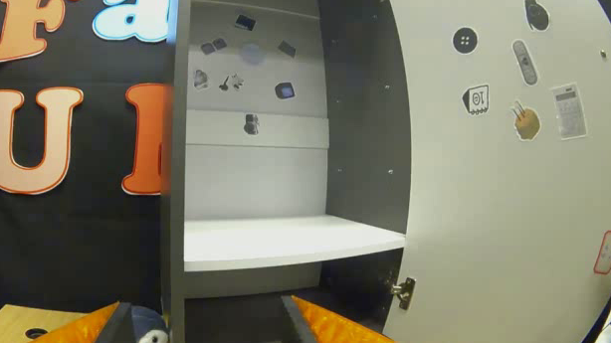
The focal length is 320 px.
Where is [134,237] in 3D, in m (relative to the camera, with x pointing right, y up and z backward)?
(-0.396, -0.185, -0.662)

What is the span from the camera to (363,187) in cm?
61.9

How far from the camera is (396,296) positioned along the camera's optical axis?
1.535ft

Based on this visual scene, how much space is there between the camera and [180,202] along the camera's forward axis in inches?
12.03

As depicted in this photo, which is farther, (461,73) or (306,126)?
(306,126)

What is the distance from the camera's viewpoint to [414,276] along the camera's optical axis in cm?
45.3

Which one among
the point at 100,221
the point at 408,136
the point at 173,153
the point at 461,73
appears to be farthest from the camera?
the point at 100,221

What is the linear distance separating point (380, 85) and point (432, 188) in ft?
0.785

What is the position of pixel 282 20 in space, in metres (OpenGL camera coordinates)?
(-0.032, 0.415, -0.700)

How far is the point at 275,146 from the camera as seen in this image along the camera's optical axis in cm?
67.8

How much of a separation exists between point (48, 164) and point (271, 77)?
1.904ft

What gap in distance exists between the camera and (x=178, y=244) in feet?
1.005

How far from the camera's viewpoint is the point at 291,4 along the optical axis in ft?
2.340

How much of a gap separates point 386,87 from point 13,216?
888 mm

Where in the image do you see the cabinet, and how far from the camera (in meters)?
(262, 128), 0.664 meters

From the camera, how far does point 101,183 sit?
2.050 ft

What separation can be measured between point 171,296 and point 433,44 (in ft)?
1.729
